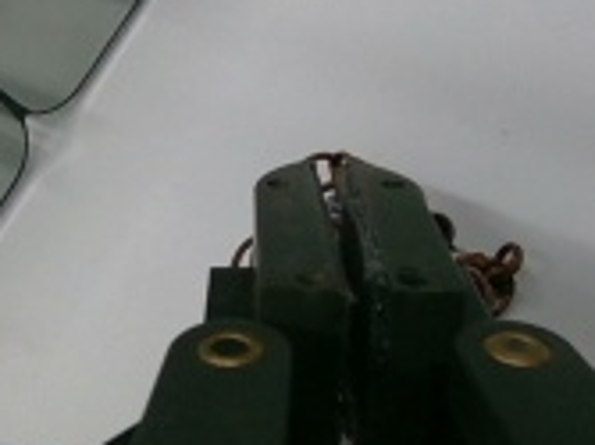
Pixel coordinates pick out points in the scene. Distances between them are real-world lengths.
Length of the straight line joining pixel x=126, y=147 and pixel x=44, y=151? 2.4 cm
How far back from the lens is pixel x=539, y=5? 16.5 cm
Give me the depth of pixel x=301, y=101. 17.3 cm
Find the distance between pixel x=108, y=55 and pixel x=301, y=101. 5.7 cm
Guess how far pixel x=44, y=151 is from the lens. 19.0 cm
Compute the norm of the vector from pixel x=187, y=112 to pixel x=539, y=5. 8.2 cm
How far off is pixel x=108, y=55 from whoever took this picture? 19.7 cm
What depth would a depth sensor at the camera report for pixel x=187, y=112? 18.2 cm
